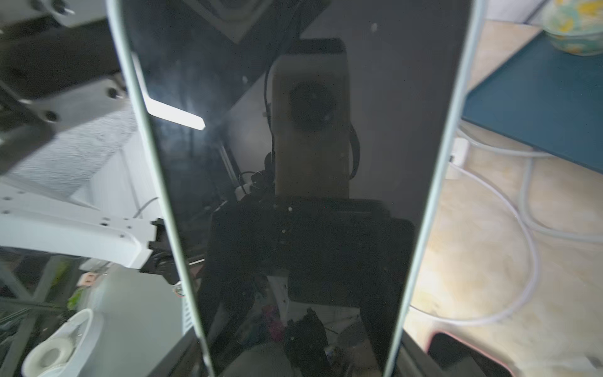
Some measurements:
Let me know the depth of point (444,321). Round it.
Depth: 24 centimeters.
How far is point (444,321) from point (72,147)? Round it.
Around 77 centimeters, point to point.
In this photo, does point (116,237) lie less than 44 centimeters from the point the shot was taken from?
yes
Would you say point (181,306) sits under 34 centimeters away from the camera?
no
What's the distance from my viewpoint to point (85,315)? Round it.
Looks like 61 centimeters.
